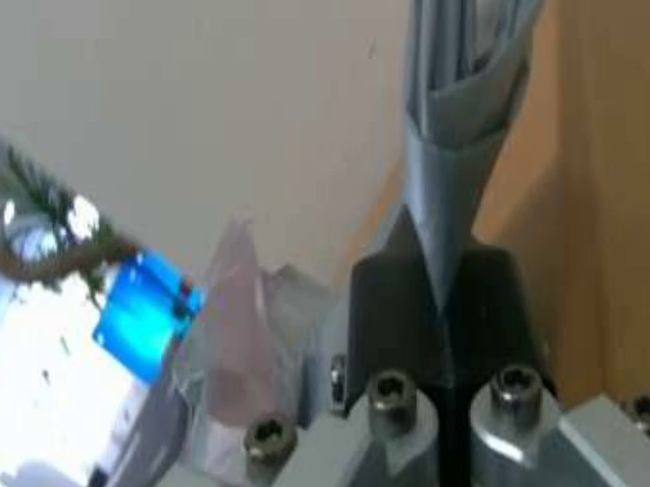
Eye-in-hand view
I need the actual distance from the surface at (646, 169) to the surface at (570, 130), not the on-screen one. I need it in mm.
around 32 millimetres
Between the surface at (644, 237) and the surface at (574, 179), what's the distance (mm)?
around 23 millimetres
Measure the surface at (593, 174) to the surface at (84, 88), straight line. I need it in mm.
around 498 millimetres
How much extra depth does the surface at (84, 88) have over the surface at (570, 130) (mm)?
around 383 millimetres
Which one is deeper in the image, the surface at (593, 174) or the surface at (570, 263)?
the surface at (593, 174)
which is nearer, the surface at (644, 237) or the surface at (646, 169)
the surface at (644, 237)
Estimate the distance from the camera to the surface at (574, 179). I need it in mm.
around 177 millimetres
